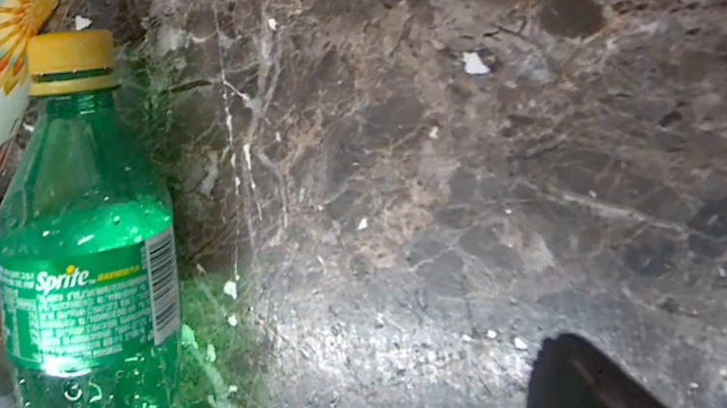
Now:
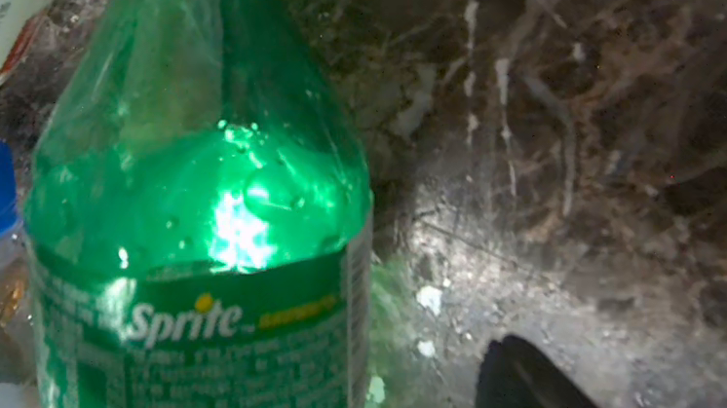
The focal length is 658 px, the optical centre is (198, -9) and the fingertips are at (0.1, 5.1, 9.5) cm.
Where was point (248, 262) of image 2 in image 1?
[92, 249]
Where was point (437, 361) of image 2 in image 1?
[238, 327]
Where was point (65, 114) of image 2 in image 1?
[12, 192]
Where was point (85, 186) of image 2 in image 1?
[19, 223]
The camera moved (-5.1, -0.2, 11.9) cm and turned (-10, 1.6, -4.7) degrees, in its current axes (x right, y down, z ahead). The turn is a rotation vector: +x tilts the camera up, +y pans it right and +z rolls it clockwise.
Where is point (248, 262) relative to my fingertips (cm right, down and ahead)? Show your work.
Match in image 1: (92, 249)
Lens distortion: small
With the camera's turn undone = (92, 249) rotated by (10, -1.6, 4.7) degrees = (63, 115)
Disparity in x = 63 - 248 = -185 px
Pixels from centre = 63 - 198 = -135 px
Depth = (focal length * move right - pixels from centre * move ahead) / disparity = (658 * (-5.1) - (-135) * 11.9) / (-185) = (-3355.8 - (-1606.5)) / (-185) = -1749.3 / (-185) = 9.5 cm
Right of the camera ≈ 0.7 cm
Down from the camera ≈ 3.6 cm
From the fingertips = (right, down, depth) - fingertips = (0.7, 3.6, 9.5) - (0.1, 5.1, 9.5) = (0.6, -1.5, 0.0) cm
Between the fingers? maybe
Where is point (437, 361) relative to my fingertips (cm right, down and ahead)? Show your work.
Match in image 1: (238, 327)
Lens distortion: small
With the camera's turn undone = (238, 327) rotated by (10, -1.6, 4.7) degrees = (196, 194)
Disparity in x = 196 - 437 = -241 px
Pixels from centre = 196 - 198 = -2 px
Depth = (focal length * move right - pixels from centre * move ahead) / disparity = (658 * (-5.1) - (-2) * 11.9) / (-241) = (-3355.8 - (-23.8)) / (-241) = -3332 / (-241) = 13.8 cm
Right of the camera ≈ 5.0 cm
Down from the camera ≈ 7.2 cm
From the fingertips = (right, down, depth) - fingertips = (5.0, 7.2, 13.8) - (0.1, 5.1, 9.5) = (4.9, 2.1, 4.3) cm
Between the fingers? no
